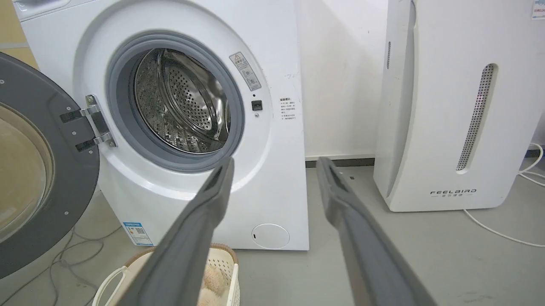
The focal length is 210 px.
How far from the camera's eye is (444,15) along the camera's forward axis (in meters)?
0.441

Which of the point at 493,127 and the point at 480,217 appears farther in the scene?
the point at 480,217

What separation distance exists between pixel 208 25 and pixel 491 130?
2.450ft

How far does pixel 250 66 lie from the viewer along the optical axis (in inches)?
16.56

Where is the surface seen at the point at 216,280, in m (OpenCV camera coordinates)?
(-0.141, 0.335, 0.529)

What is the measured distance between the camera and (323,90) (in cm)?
89.3

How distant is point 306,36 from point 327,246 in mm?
766

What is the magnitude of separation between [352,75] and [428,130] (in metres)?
0.395

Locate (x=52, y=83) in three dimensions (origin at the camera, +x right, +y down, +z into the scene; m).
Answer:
(-0.468, -0.143, 0.424)

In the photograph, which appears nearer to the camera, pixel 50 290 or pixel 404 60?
pixel 404 60

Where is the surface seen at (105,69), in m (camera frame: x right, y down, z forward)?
(-0.376, -0.184, 0.463)

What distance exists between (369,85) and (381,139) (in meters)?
0.247

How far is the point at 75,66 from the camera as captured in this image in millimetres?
454

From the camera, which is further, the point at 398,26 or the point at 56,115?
the point at 398,26

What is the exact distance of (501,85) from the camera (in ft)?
1.581

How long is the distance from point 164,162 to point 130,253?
43.3cm

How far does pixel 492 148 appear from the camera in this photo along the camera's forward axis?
562mm

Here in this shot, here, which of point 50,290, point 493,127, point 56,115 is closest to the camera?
point 56,115

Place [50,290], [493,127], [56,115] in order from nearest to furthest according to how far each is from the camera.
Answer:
[56,115]
[493,127]
[50,290]

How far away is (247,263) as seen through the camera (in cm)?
64.4

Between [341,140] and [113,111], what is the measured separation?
2.826ft

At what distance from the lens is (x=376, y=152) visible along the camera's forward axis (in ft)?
2.713

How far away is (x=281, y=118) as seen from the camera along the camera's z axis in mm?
445
